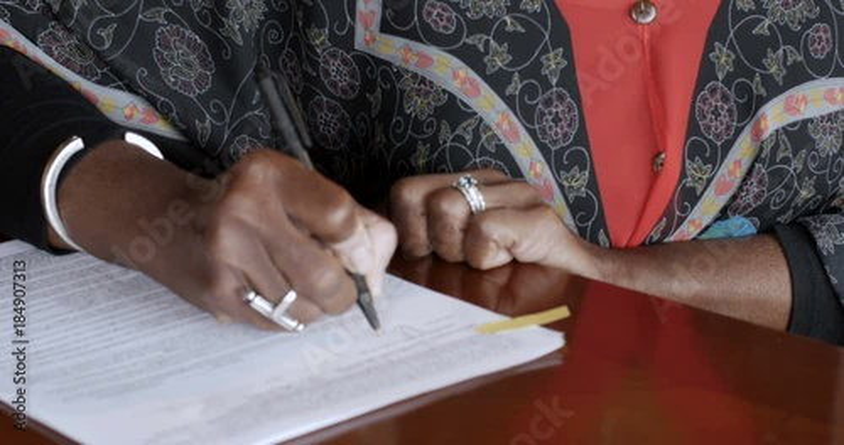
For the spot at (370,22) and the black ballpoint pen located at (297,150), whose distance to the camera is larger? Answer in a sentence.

Ranking the spot at (370,22) and the black ballpoint pen located at (297,150) by depth, the farther comes out as the spot at (370,22).

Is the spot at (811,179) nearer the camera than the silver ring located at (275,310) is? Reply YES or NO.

NO

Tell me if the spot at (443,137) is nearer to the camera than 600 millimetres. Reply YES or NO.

NO

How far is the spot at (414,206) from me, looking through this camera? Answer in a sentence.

In camera coordinates, the spot at (414,206) has a depth of 999 millimetres.

